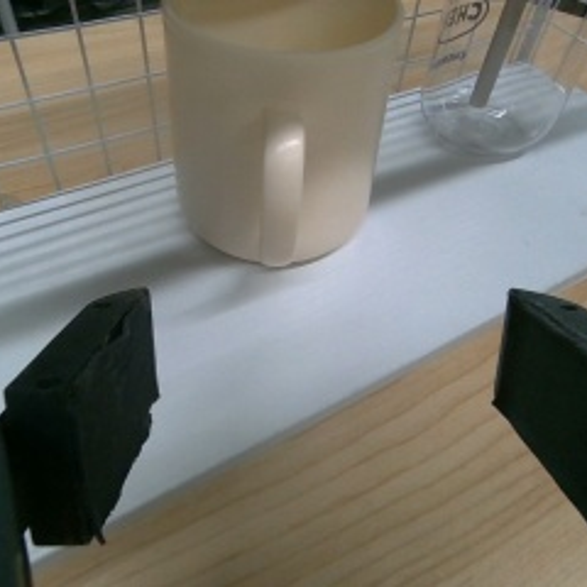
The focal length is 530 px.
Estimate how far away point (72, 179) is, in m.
0.276
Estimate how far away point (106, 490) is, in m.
0.078
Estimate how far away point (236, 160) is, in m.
0.181
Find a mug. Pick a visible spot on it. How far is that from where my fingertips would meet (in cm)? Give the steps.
Where the fingertips would meet: at (319, 329), depth ≈ 11.4 cm
Mug: at (280, 64), depth ≈ 15.6 cm
Ahead = object depth − fingertip depth = 15.6 − 11.4 = 4.2 cm
Right of the fingertips ≈ -0.8 cm
Down from the fingertips ≈ -7.5 cm
Straight-line distance = √(ahead² + right² + down²) = √(4.2² + (-0.8)² + (-7.5)²) = 8.6 cm
